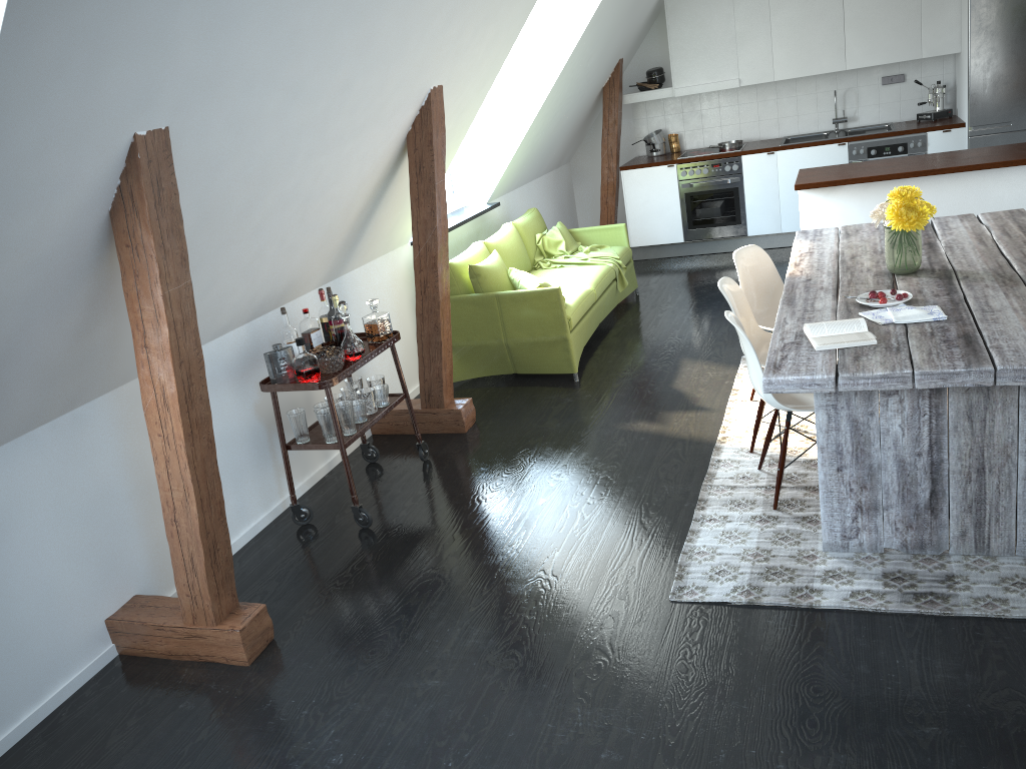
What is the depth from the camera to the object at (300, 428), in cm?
415.0
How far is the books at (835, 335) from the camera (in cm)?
317.0
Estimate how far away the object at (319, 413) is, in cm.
417.8
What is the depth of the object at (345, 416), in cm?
415.2
